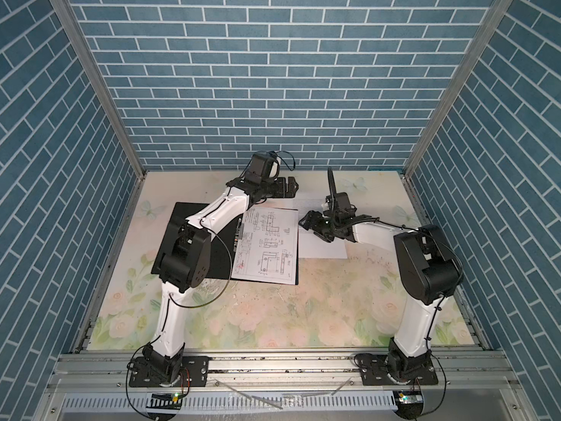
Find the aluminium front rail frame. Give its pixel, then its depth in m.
(482, 387), 0.767 m
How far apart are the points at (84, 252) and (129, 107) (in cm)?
53.2
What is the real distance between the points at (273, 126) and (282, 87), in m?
0.166
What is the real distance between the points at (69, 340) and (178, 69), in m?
0.894
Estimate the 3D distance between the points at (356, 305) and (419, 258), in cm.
40.9
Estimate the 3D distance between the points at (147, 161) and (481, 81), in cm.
126.7
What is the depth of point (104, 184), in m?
1.005
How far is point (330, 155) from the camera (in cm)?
121.9
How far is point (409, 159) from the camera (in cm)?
123.8
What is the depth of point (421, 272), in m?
0.524
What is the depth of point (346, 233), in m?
0.759
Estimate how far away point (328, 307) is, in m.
0.870
